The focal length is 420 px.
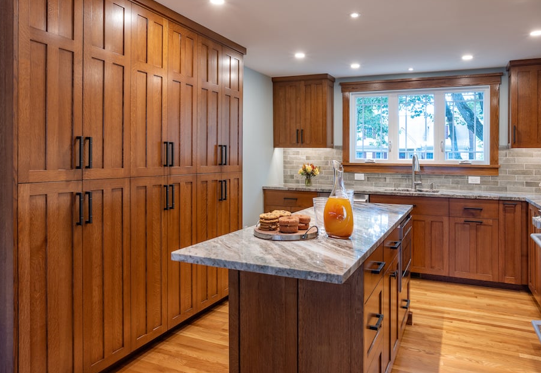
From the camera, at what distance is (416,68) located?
15.9 ft

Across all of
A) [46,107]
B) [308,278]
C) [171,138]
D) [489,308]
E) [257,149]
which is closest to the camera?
[308,278]

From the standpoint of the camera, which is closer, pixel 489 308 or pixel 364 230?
pixel 364 230

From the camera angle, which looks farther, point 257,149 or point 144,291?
point 257,149

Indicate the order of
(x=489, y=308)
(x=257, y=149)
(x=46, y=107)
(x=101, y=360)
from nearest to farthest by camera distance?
(x=46, y=107) < (x=101, y=360) < (x=489, y=308) < (x=257, y=149)

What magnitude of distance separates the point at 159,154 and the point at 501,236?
3.54m

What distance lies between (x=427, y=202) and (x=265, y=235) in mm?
3109

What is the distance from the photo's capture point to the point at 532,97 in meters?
4.43

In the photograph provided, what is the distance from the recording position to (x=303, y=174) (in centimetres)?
543

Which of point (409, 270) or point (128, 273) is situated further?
point (409, 270)

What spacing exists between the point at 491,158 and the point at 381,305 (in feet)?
11.5

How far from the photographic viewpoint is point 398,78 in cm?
516

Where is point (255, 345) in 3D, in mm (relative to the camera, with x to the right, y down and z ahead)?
(-66, 697, 1847)

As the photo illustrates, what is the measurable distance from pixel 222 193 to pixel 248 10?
1515 mm

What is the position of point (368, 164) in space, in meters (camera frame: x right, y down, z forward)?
(1.26, -0.28, 5.39)

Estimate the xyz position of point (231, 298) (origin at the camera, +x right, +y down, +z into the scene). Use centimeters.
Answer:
(-18, 51, 191)

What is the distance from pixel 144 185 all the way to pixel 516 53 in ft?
12.4

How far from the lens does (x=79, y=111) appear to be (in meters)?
2.23

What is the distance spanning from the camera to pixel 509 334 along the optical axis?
3.23 meters

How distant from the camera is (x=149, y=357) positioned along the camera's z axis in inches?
110

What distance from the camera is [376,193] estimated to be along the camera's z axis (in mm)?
4779

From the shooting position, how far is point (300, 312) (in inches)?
69.1

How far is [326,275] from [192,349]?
1854 millimetres
